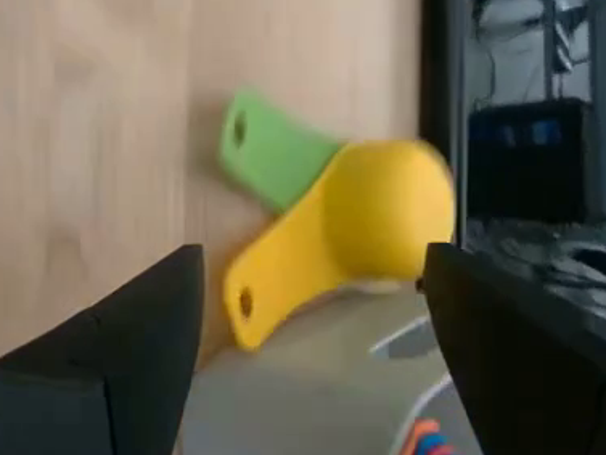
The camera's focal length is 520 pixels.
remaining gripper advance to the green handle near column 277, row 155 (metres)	0.095
